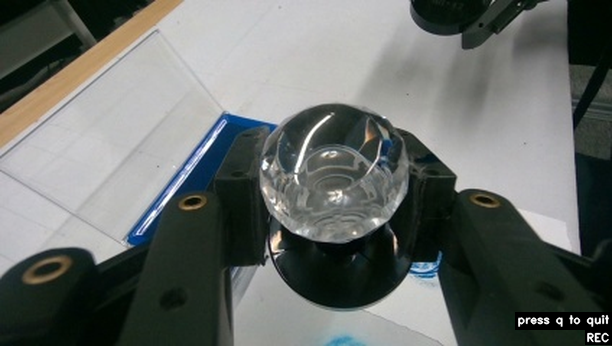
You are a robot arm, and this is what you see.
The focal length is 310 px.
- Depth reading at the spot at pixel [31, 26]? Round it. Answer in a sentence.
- Relative to the camera, the spot at pixel [31, 26] sits at a depth of 136 centimetres.
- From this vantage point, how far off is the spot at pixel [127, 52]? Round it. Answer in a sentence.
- The spot at pixel [127, 52] is at a depth of 22 centimetres.
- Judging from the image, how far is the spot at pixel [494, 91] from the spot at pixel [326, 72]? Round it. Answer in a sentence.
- The Euclidean distance from the spot at pixel [494, 91] to the spot at pixel [326, 72] measures 16 centimetres.
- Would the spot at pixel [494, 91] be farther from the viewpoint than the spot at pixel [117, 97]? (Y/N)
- Y.
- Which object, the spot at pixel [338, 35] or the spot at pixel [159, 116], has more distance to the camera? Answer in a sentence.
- Of the two, the spot at pixel [338, 35] and the spot at pixel [159, 116], the farther is the spot at pixel [338, 35].
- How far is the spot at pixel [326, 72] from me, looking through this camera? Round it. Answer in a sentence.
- The estimated depth of the spot at pixel [326, 72] from the camera is 32 centimetres.
